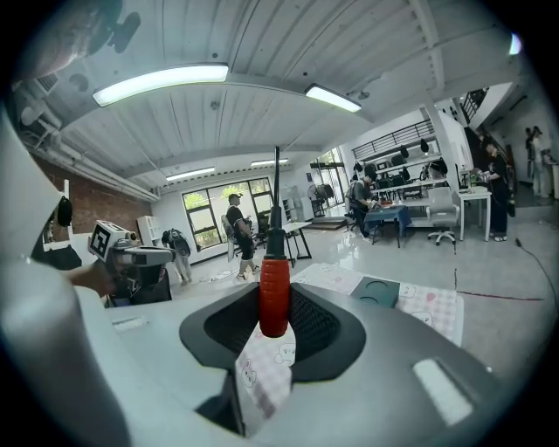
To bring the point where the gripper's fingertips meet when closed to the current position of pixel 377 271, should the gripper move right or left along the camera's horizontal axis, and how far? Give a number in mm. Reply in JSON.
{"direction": "right", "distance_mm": 1446}

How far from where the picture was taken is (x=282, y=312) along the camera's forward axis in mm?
89

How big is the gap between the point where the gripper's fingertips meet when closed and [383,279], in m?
0.54

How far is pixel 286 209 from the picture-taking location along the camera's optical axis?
4.95 m

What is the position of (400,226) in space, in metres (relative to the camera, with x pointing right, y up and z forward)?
(2.092, -0.101, 1.782)

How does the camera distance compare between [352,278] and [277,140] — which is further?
[277,140]

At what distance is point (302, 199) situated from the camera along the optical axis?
204.76 inches

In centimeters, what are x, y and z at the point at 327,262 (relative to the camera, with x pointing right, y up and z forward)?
(91.6, -77.8, 232.0)

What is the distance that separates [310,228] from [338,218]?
1088mm

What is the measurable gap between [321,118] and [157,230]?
529.4 centimetres

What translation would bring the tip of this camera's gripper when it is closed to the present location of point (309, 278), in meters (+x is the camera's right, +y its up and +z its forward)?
(0.185, -0.274, 0.590)

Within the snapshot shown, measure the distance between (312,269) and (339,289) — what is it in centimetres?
26.1

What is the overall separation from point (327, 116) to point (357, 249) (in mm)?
2911

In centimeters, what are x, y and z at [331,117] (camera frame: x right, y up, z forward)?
(120.0, 231.9, 240.3)

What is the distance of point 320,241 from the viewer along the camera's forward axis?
3411 mm

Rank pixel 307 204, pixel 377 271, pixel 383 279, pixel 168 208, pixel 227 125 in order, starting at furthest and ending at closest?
pixel 307 204 → pixel 168 208 → pixel 227 125 → pixel 377 271 → pixel 383 279

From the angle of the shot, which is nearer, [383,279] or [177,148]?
[383,279]

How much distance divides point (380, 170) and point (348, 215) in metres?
1.58

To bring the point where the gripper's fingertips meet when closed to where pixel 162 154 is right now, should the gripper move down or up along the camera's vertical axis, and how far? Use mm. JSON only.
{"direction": "up", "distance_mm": 1407}

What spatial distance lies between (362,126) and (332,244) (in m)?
3.21

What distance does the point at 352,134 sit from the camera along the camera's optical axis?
10.017ft

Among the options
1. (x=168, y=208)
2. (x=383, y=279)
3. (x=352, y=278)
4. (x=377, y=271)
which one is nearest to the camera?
(x=383, y=279)

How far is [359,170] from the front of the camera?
9.357ft

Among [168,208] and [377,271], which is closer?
[377,271]

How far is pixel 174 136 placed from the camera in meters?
1.73

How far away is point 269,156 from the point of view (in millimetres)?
4031

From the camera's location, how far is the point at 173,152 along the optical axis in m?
2.15
